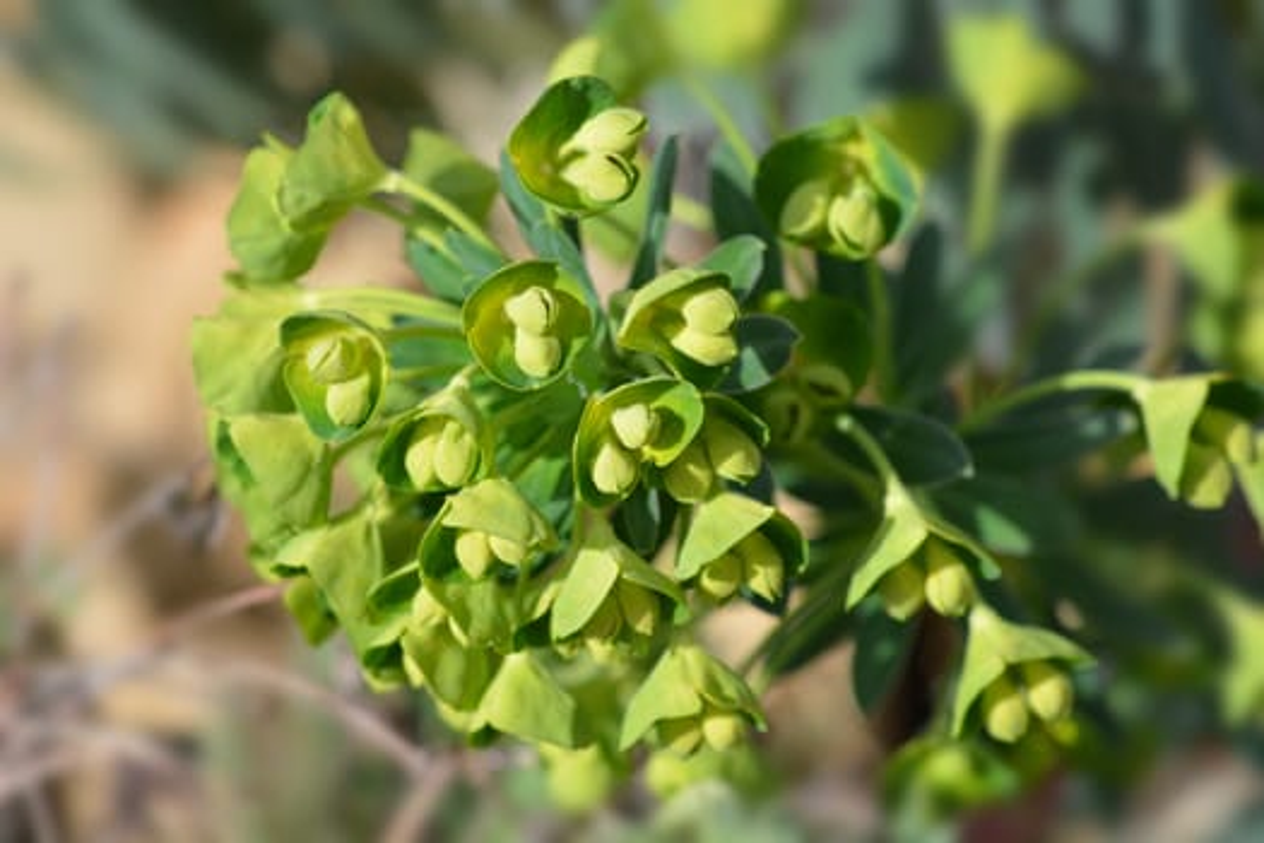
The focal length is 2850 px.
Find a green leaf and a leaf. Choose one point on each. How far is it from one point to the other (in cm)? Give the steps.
Green leaf: at (656, 215), depth ≈ 26.3 cm
Leaf: at (742, 217), depth ≈ 27.7 cm
Gap across the image ≈ 0.9 cm
Depth gap = 27.7 − 26.3 = 1.4 cm
Total distance = √(gap across the image² + depth gap²) = √(0.9² + 1.4²) = 1.7 cm
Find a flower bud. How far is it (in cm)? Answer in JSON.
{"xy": [610, 133], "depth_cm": 24.5}
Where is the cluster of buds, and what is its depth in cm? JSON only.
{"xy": [836, 215], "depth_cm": 26.1}
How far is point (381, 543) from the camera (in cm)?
26.3
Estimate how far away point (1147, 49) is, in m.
0.36
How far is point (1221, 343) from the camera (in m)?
0.33
